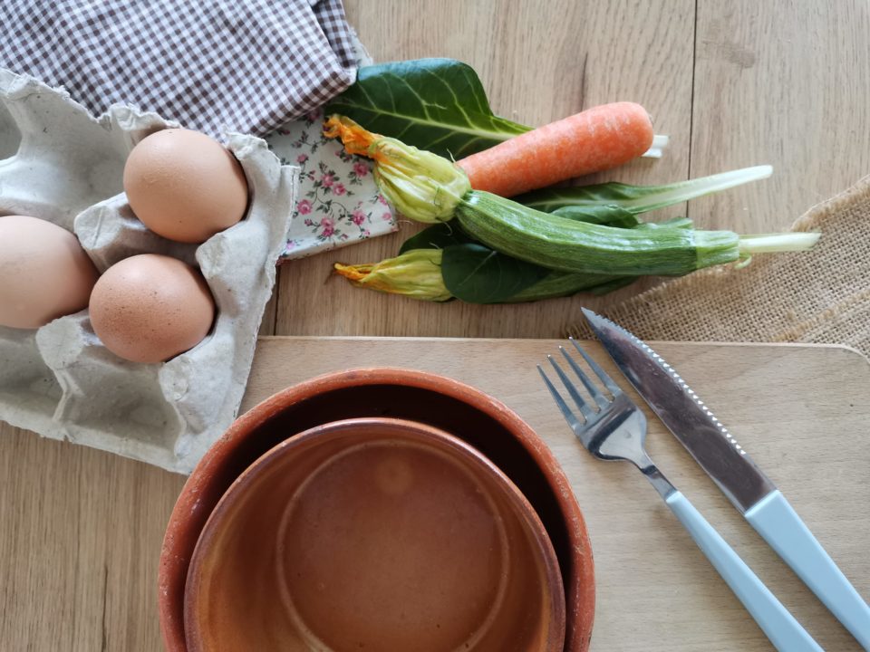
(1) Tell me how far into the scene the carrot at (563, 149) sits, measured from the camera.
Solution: 0.480 m.
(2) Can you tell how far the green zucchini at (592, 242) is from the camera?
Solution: 0.464 m.
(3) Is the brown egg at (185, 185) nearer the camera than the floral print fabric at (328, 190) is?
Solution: Yes.
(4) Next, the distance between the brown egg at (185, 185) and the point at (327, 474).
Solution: 0.126 m.
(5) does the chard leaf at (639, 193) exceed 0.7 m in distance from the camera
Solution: No.
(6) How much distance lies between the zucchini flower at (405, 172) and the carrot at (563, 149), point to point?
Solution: 0.072 m.
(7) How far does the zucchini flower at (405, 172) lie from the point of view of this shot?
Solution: 0.472 m.
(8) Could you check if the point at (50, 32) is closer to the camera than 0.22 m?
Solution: No.
